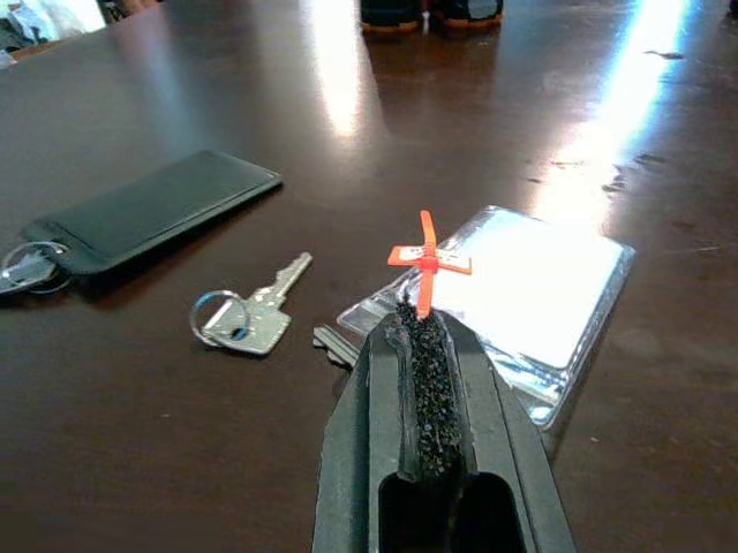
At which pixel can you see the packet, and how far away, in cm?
[525,294], 17.1 cm

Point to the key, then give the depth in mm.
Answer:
(248, 317), 170 mm

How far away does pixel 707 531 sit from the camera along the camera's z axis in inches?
4.49

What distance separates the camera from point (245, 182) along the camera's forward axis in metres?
0.240

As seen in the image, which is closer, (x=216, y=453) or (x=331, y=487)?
(x=331, y=487)

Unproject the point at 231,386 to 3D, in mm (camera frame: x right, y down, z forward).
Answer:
(-45, 36, 151)

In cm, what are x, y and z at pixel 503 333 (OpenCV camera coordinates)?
(4.4, 2.0, 15.7)

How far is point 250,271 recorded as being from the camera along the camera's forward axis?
19.4cm

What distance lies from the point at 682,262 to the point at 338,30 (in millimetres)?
391

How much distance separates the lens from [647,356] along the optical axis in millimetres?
151

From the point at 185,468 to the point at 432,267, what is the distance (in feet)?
0.291

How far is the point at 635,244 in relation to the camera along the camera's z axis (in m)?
0.192

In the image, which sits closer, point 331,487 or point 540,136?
point 331,487

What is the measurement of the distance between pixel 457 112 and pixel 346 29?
22.1 centimetres

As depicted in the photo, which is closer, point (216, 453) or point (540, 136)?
point (216, 453)

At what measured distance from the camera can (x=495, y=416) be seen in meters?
0.075

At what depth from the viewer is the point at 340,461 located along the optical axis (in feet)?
0.228

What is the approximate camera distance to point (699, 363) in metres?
0.148

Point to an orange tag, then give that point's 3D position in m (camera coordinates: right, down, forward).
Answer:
[427, 260], at (0.014, -0.003, 0.115)

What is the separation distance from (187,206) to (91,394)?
0.100 metres
